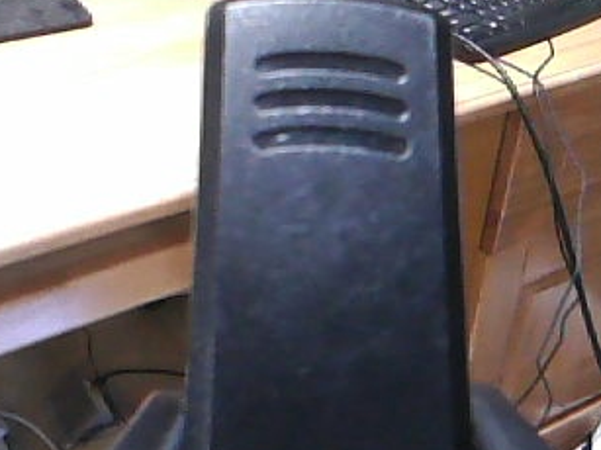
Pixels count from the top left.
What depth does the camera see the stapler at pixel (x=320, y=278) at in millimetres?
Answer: 110
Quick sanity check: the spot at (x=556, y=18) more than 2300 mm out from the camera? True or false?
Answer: false
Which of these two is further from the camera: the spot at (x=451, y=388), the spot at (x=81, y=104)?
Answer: spot at (x=81, y=104)
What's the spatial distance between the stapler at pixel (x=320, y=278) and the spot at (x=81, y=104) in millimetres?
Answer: 782
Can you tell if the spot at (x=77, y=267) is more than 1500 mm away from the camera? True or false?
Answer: false
